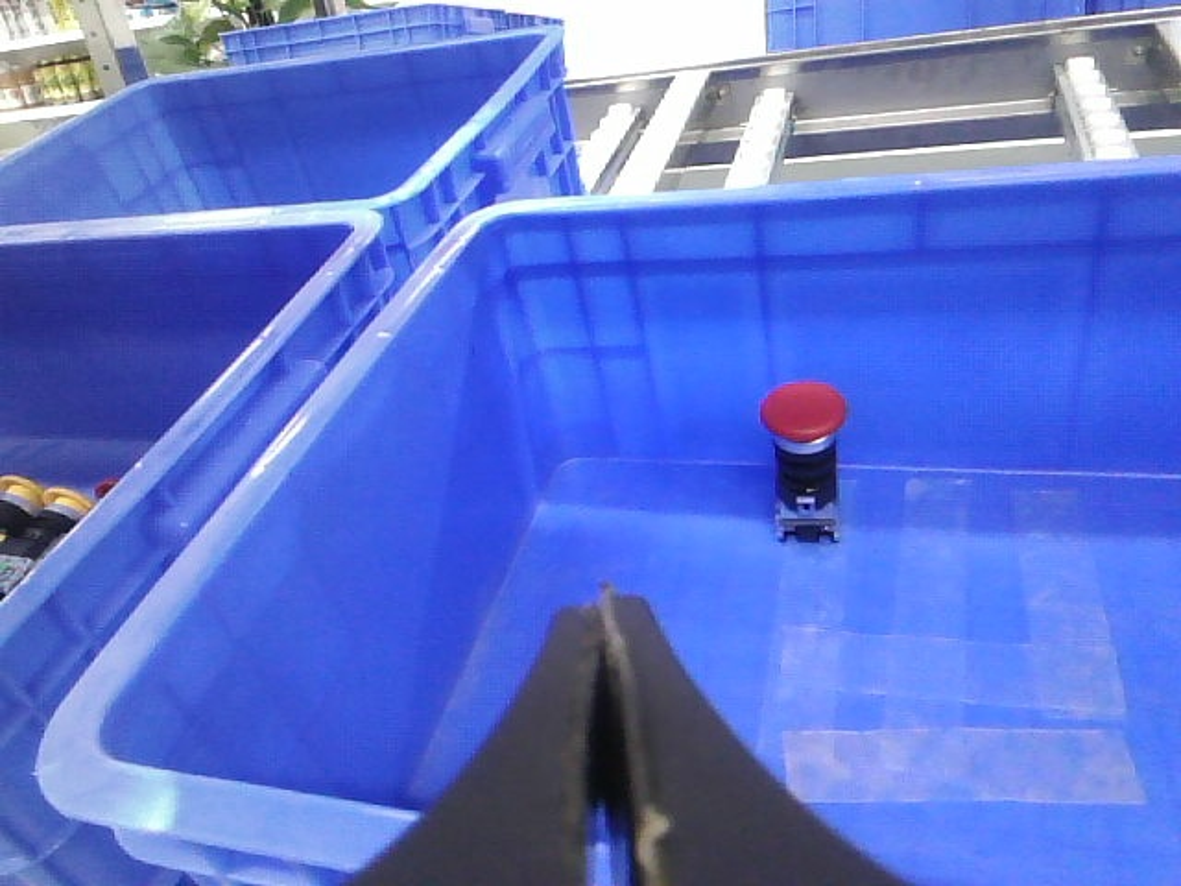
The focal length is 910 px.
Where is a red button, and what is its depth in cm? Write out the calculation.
Pixel: (801, 410)
Edge pixels: (761, 411), (846, 411)
Size in pixels = 846 - 761 = 85 px
Actual size ~ 3.8 cm
Distance = focal length * actual size / size in pixels = 910 * 3.8 / 85 = 40.7 cm
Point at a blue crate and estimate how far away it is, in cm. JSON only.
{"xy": [130, 318], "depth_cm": 56.7}
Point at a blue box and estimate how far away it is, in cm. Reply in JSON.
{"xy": [953, 674], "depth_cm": 38.6}
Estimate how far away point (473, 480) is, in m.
0.443
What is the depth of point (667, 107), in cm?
98.7
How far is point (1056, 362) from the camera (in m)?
0.423
